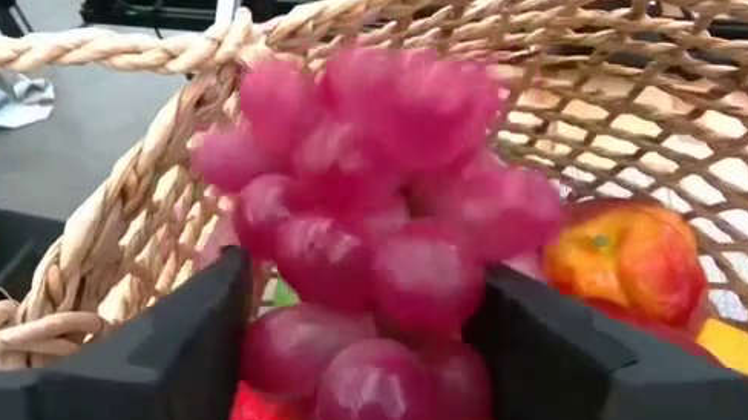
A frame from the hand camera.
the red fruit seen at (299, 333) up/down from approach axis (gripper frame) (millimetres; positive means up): -3
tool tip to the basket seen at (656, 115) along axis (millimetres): 155
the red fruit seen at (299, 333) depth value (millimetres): 91
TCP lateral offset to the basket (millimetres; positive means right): 169
